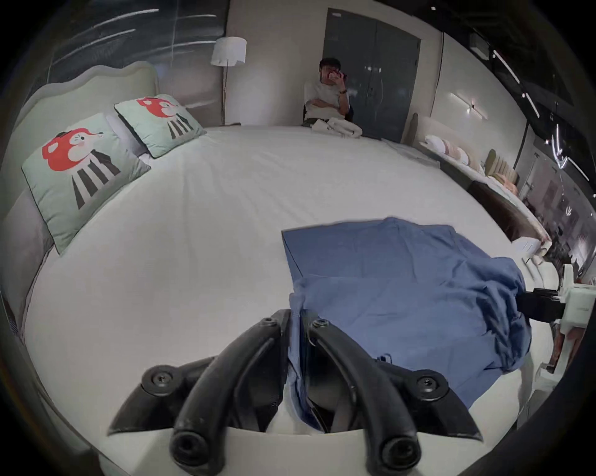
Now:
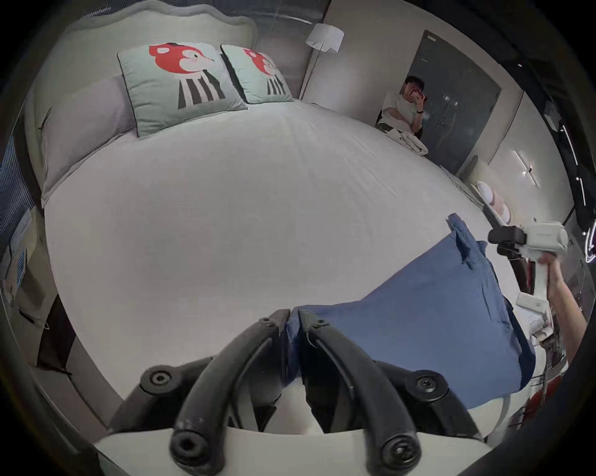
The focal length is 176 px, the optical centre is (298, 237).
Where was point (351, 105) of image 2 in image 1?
[274, 109]
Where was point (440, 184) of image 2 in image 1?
[384, 165]
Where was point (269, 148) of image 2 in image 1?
[155, 230]
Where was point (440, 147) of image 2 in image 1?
[377, 118]
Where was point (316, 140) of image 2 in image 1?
[213, 185]
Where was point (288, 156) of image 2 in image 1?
[173, 234]
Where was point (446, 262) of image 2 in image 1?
[404, 310]
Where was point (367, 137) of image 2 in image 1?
[286, 145]
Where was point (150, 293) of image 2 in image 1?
out of view
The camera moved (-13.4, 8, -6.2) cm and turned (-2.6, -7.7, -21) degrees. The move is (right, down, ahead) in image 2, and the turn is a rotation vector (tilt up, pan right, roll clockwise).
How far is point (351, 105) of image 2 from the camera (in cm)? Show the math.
Match in image 1: (274, 109)
Lens distortion: too large to triangulate
Depth ≈ 198.3 cm
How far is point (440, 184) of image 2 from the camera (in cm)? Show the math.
Match in image 1: (384, 165)
Lens distortion: too large to triangulate
Depth ≈ 58.7 cm
